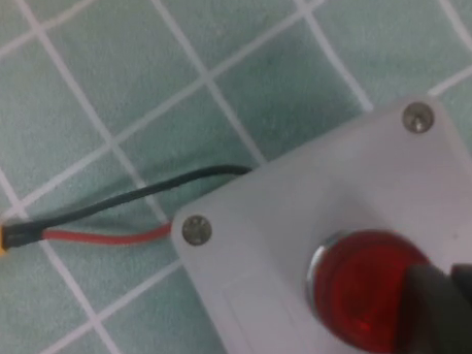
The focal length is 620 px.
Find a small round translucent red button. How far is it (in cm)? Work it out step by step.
Pixel: (366, 289)
Edge pixels: (340, 338), (382, 230)
Size in the image = sqrt((382 - 340)**2 + (338 - 230)**2) = 116 px
Physical size ~ 2.5 cm
Distance = focal length * physical size / size in the image = 620 * 2.5 / 116 = 13.4 cm
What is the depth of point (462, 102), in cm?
21.1
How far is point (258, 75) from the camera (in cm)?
21.9
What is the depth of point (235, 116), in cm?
21.9
